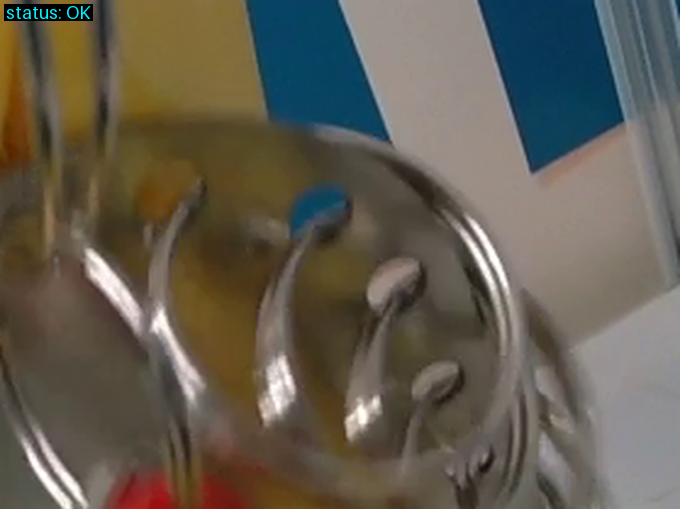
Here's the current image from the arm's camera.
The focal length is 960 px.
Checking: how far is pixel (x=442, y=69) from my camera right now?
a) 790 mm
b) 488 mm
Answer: a
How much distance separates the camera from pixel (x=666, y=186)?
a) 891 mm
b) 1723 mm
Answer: a
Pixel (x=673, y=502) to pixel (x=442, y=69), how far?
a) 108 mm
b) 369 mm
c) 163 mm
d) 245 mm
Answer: b
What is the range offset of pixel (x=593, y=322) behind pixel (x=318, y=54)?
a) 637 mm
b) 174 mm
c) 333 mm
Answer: b
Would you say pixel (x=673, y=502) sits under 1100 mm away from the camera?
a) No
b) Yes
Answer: b
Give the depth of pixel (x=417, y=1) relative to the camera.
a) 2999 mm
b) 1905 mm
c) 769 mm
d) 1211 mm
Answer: c
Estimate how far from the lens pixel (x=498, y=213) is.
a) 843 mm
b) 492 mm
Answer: a
